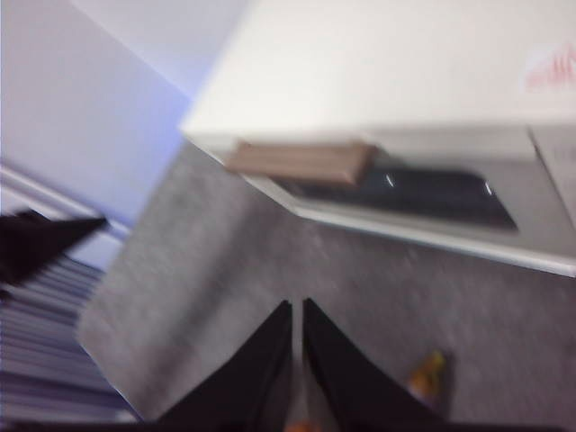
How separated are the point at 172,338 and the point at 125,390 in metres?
0.11

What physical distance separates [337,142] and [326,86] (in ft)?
0.13

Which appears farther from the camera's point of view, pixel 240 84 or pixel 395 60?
pixel 240 84

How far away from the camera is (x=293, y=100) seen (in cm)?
26.6

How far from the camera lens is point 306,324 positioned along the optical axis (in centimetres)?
10.2

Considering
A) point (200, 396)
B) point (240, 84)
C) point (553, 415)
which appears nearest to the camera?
point (200, 396)

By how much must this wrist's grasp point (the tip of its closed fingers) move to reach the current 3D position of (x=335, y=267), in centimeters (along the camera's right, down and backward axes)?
(4.3, 2.9, -32.1)

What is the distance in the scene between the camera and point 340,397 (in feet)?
0.23

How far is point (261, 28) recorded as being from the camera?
36.2cm

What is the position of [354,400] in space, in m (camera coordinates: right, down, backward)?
(0.010, 0.032, -0.070)

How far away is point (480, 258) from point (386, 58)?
0.21 meters

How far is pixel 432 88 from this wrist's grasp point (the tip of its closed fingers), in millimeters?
127

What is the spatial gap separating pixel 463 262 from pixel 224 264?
331 millimetres

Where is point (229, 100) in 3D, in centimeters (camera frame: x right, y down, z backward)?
(-5.4, -9.5, -33.6)

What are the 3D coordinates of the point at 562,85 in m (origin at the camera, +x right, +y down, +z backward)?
(0.097, -0.047, -0.147)

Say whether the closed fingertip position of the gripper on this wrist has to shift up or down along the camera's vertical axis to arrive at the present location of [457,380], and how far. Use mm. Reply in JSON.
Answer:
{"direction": "down", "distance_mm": 99}

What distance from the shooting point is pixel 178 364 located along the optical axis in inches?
21.21

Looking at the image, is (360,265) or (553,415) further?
(360,265)

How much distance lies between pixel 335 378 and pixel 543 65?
14.8 centimetres

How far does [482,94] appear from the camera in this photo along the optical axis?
0.17m

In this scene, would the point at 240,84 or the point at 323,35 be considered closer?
the point at 323,35

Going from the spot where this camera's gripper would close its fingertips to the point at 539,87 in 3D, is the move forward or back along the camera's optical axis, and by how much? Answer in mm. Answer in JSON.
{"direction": "forward", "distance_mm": 30}

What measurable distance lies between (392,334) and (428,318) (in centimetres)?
3.6

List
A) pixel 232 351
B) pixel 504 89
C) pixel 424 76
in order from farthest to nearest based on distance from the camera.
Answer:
pixel 232 351 → pixel 424 76 → pixel 504 89

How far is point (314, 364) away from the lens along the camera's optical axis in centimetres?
8.9

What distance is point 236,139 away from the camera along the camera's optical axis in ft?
1.04

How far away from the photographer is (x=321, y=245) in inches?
18.60
